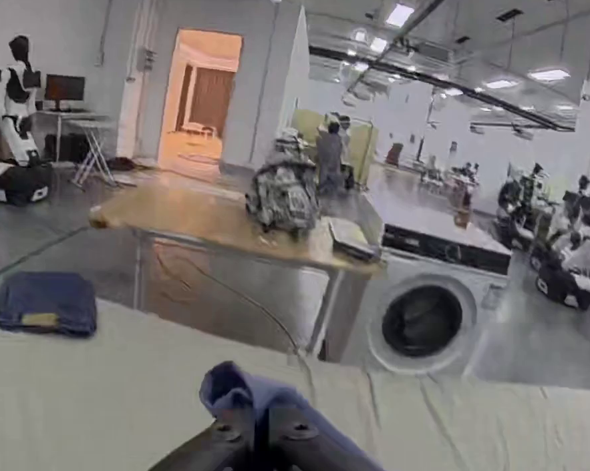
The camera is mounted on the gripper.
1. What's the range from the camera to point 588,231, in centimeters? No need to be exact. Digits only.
360
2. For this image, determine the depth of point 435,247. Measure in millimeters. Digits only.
1394
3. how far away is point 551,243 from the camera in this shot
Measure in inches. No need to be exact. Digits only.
187
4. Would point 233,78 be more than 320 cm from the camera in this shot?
Yes
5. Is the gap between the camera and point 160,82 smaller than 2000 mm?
No
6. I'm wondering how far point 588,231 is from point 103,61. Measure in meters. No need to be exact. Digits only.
7.02
